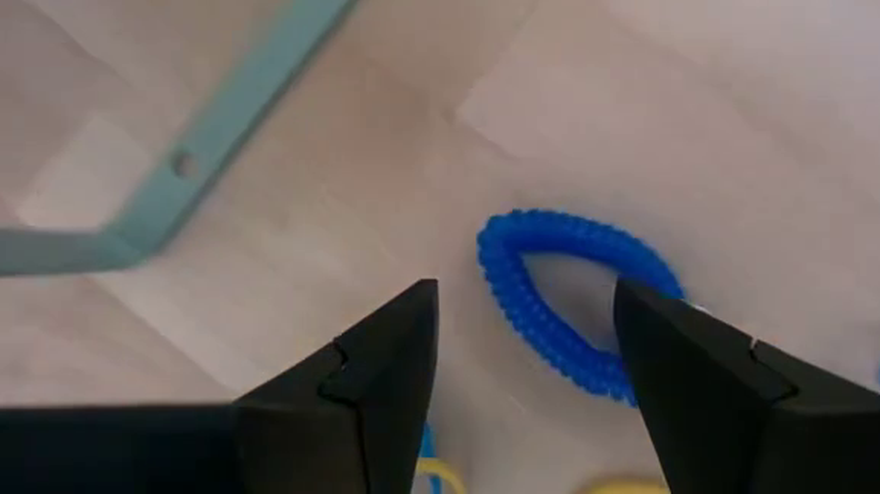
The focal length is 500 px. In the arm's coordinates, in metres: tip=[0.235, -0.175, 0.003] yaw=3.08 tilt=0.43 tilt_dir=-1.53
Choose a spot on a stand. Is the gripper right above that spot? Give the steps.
Stand: pixel (200, 144)
Where the gripper would land: (531, 294)
Error right in the image ≈ -0.089 m
Error up in the image ≈ 0.039 m
Image right, in the arm's axes = (cos(yaw), sin(yaw)) = (cos(3.08), sin(3.08)) = (-0.998, 0.062)
Image up, in the arm's axes = (-sin(yaw), cos(yaw)) = (-0.062, -0.998)
Move = error right · image right + error up · image up = -0.089 · (-0.998, 0.062) + 0.039 · (-0.062, -0.998) = (0.086, -0.044) m
New position = tip + move = (0.235, -0.175) + (0.086, -0.044) = (0.321, -0.219) m
Distance to move = √(0.086² + (-0.044)²) = 0.097 m
Lined up (within 0.02 m)? 0.097 ≥ 0.02, so no
